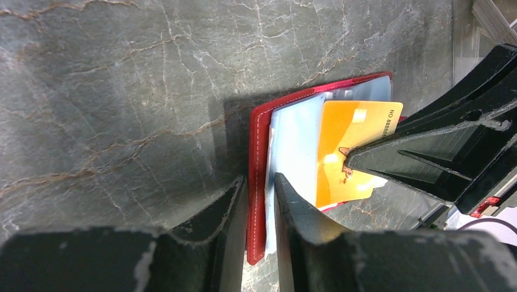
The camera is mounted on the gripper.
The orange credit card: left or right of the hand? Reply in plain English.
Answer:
The orange credit card lies to the gripper's right.
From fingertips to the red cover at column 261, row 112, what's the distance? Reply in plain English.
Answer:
Straight-line range from the fingertips to the red cover at column 261, row 112: 38 mm.
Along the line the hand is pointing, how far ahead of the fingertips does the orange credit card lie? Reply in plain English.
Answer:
The approach depth from the fingertips to the orange credit card is about 44 mm.
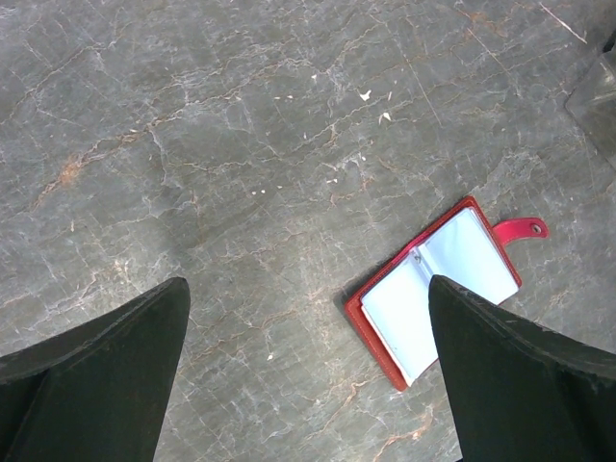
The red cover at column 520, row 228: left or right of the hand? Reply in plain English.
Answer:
The red cover lies to the gripper's right.
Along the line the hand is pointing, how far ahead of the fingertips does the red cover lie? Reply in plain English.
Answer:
The approach depth from the fingertips to the red cover is about 173 mm.
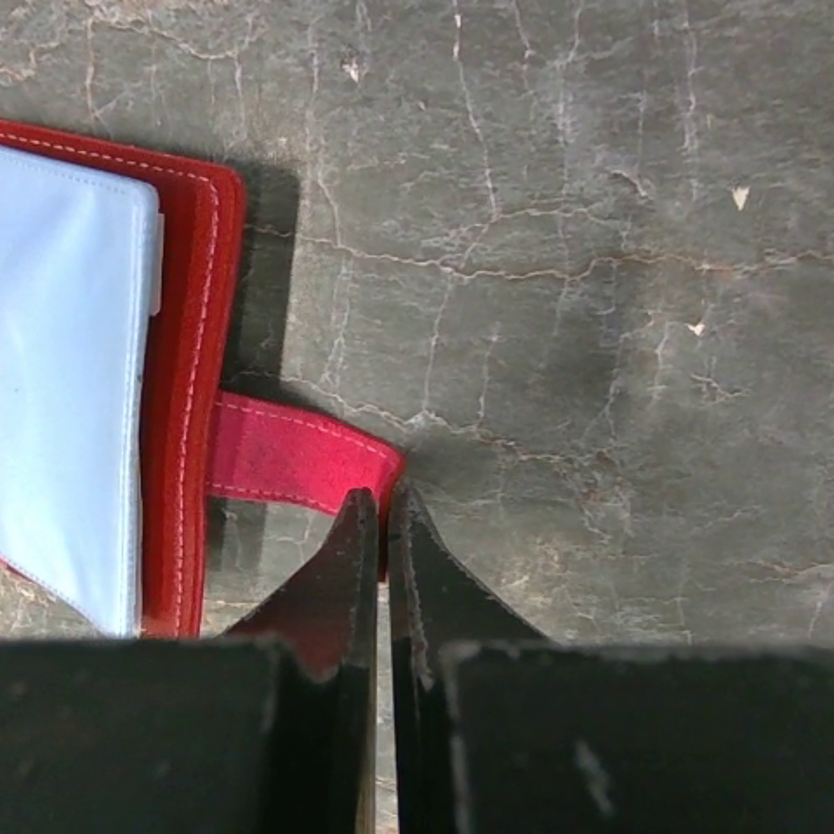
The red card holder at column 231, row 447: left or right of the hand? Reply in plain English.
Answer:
The red card holder lies to the gripper's left.
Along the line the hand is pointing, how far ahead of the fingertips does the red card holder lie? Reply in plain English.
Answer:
The approach depth from the fingertips to the red card holder is about 16 mm.
